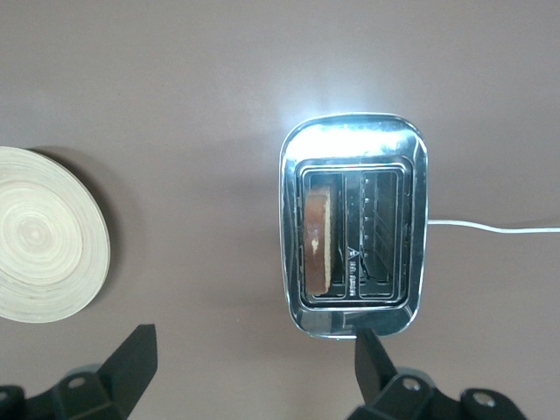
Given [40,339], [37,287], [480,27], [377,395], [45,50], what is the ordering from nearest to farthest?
[377,395] → [480,27] → [45,50] → [37,287] → [40,339]

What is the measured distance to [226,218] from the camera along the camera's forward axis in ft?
1.828

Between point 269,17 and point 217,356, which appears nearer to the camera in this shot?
point 269,17

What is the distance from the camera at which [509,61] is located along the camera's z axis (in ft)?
1.559

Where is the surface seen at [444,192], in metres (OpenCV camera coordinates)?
(0.250, -0.030, 0.522)

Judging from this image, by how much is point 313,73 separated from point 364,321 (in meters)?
0.351

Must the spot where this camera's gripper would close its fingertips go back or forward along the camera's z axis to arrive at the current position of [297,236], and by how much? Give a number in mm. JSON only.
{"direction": "forward", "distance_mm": 202}

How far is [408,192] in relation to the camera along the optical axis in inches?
13.85

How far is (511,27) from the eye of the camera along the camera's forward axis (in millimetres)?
466

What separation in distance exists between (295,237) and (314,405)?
422mm

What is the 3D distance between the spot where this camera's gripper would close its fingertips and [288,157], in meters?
0.220

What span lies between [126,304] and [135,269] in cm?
7.4

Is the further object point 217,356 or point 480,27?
point 217,356

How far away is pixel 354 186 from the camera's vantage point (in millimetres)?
350

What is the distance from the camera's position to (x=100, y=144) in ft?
1.795

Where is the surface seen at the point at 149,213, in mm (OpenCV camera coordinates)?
(-223, 4, 567)

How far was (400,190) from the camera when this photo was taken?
35.0 cm

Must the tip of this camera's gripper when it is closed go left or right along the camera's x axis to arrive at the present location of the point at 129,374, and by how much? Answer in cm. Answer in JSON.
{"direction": "left", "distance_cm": 4.5}

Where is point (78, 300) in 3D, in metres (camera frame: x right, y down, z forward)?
(-0.349, 0.153, 0.575)

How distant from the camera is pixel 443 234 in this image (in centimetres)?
53.6

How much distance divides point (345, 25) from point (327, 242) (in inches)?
13.45

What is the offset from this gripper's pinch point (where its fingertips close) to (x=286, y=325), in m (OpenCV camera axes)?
(0.018, 0.141, 0.428)

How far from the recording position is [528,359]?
0.571 meters

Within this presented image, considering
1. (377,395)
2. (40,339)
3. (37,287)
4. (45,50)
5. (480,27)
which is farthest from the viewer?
(40,339)

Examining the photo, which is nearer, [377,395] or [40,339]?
[377,395]

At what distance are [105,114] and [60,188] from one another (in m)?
0.141

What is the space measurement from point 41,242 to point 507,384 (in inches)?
33.36
